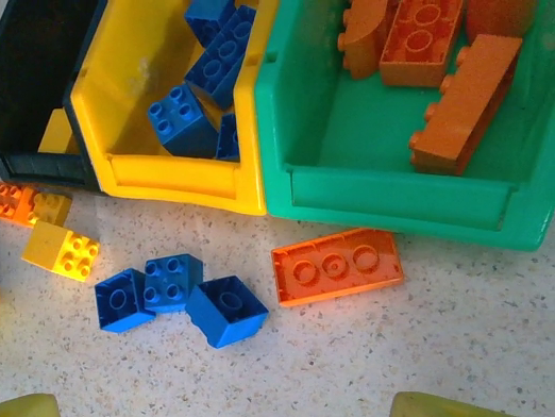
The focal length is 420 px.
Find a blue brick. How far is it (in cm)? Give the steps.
Position in the image: (223, 309)
Endpoints: (204, 283), (246, 336)
Span in pixels = √((246 − 204)² + (336 − 283)²) = 68 px
True span ≈ 3.7 cm
Depth = focal length × true span ÷ span in pixels = 420 × 3.7 ÷ 68 = 22.9 cm
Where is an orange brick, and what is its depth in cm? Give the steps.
Position in the image: (351, 261)
Endpoints: (275, 278), (397, 252)
Span in pixels = √((397 − 275)² + (278 − 252)²) = 125 px
True span ≈ 6.4 cm
Depth = focal length × true span ÷ span in pixels = 420 × 6.4 ÷ 125 = 21.5 cm
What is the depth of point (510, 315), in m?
0.19
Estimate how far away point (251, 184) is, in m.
0.22
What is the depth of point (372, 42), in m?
0.23
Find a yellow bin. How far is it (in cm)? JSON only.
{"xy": [144, 50], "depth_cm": 27.7}
